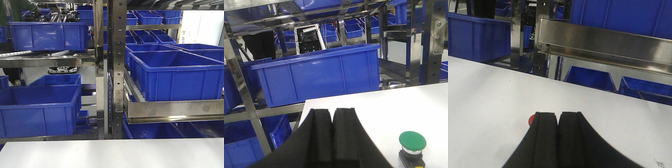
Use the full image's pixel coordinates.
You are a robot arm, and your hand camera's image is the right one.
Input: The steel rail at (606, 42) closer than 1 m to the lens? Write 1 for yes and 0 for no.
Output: 1
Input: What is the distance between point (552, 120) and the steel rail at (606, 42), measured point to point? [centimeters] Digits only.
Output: 45.4
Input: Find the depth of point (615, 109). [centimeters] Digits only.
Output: 47.8
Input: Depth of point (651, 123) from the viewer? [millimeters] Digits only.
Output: 446
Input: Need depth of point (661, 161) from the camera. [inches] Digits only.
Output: 13.4
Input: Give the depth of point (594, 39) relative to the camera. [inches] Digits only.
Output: 20.4
